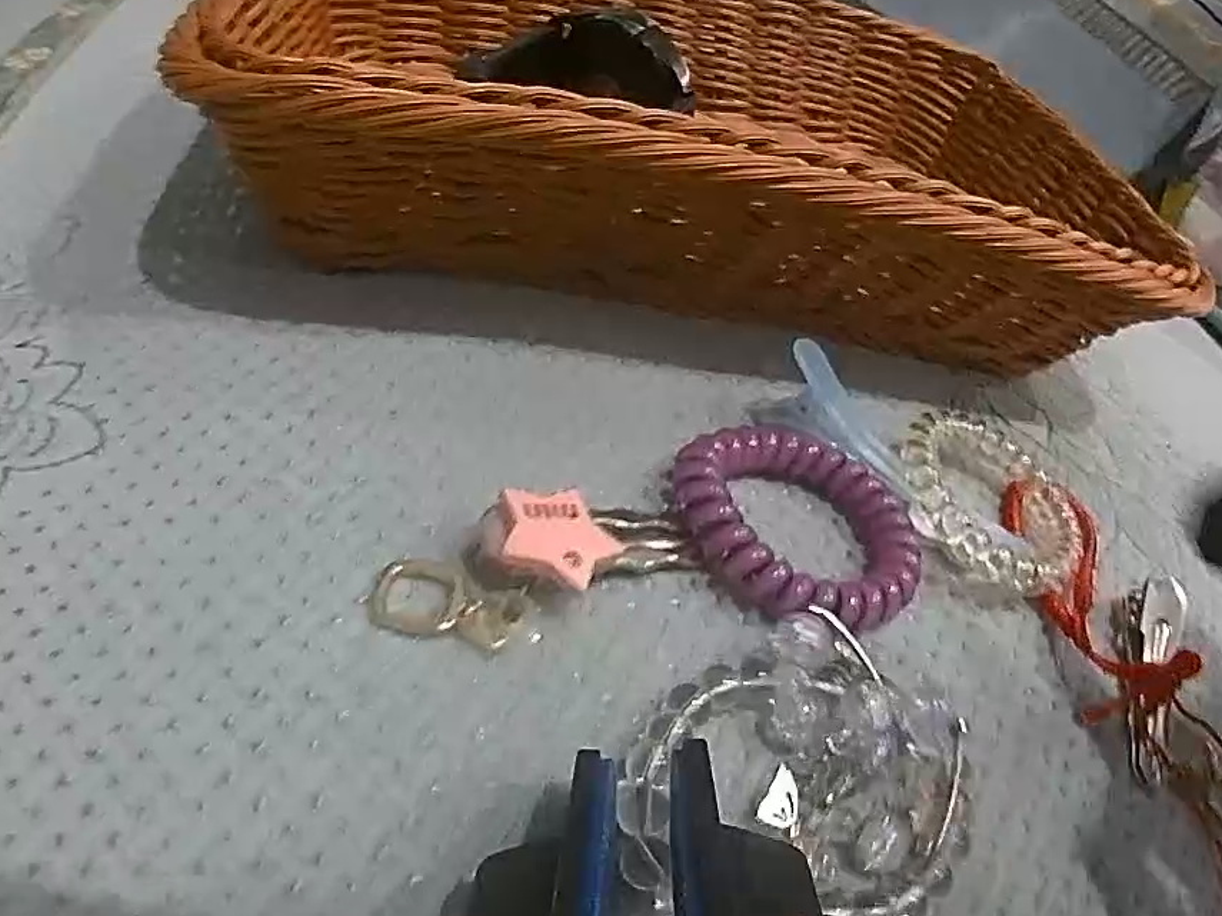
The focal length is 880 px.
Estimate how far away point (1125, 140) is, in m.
0.48
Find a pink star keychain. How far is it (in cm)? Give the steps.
Location: (546, 538)
Edges: (488, 514), (622, 554)
Apparent span = √((622 - 488)² + (554 - 514)²) = 140 px
Real span ≈ 2.5 cm
Depth = focal length · real span / apparent span = 880 · 2.5 / 140 = 15.7 cm
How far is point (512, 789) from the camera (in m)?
0.13
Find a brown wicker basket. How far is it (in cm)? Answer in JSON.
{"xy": [863, 183], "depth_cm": 17.1}
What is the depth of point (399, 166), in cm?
16.5
